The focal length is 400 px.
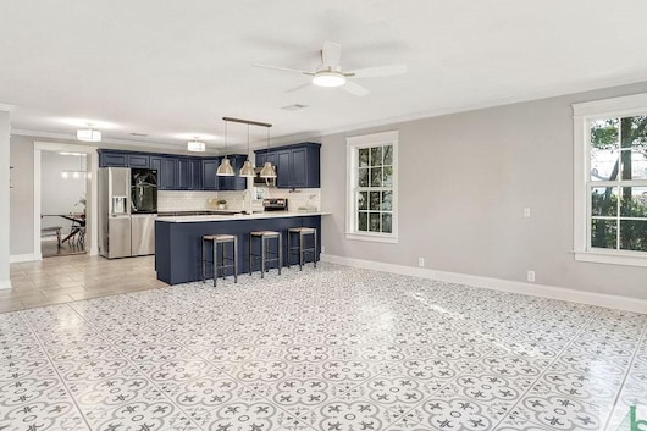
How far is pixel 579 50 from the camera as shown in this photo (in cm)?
337

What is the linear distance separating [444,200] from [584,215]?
181 cm

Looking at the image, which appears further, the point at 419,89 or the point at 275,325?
the point at 419,89

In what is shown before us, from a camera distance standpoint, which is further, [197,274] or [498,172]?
[197,274]

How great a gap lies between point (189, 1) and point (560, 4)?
251 cm

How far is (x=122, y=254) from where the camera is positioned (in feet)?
27.8

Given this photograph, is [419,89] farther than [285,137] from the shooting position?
No

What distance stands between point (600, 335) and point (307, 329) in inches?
105

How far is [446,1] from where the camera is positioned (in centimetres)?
256

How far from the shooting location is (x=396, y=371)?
2.87m

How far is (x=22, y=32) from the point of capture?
315cm

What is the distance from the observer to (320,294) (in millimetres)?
5167

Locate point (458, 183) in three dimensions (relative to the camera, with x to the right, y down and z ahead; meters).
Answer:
(1.96, -0.46, 5.63)

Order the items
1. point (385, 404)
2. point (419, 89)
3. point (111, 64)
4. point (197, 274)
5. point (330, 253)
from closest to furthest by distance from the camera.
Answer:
point (385, 404)
point (111, 64)
point (419, 89)
point (197, 274)
point (330, 253)

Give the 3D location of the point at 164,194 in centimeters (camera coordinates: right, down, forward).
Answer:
(-385, -52, 978)

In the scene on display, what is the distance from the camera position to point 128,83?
452 cm

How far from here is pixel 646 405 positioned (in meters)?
2.34

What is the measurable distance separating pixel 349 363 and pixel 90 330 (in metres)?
2.54

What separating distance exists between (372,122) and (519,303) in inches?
143

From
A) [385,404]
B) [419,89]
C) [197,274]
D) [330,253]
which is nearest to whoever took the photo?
[385,404]

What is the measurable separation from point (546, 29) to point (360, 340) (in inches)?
117

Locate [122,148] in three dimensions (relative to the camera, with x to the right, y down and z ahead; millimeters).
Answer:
(-4500, -1521, 9064)

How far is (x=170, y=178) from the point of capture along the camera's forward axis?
31.1 ft
